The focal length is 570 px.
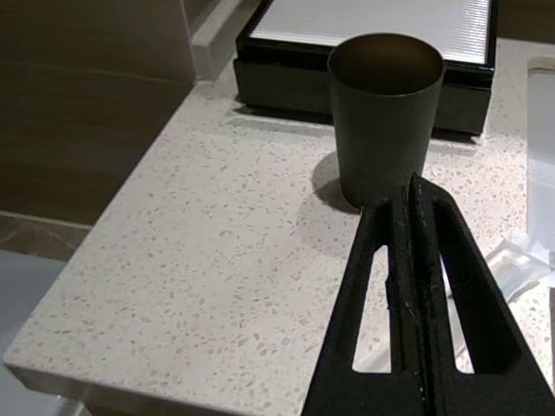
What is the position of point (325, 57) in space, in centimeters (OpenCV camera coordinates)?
(4.0, -12.2, 45.9)

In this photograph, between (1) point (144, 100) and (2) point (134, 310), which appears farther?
(1) point (144, 100)

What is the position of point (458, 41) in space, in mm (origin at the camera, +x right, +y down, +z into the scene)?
(150, -139, 454)

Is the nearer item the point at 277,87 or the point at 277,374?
the point at 277,374

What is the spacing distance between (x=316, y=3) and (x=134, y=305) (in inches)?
12.27

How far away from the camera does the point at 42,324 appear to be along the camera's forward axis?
378mm

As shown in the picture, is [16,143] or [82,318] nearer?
[82,318]

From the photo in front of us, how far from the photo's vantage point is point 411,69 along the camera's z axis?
386mm

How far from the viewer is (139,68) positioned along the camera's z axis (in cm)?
57.2

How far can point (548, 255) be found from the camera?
1.180 feet

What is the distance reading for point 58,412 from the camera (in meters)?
0.583

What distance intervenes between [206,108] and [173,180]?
0.096 m

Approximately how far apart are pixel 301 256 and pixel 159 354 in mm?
112

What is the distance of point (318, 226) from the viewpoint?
1.356 ft

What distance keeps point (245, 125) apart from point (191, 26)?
10.6cm

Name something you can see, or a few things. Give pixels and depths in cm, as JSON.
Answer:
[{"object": "dark grey cup", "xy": [385, 117], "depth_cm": 34.6}]

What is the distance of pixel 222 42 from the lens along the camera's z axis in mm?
562

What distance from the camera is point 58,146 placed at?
2.297 feet
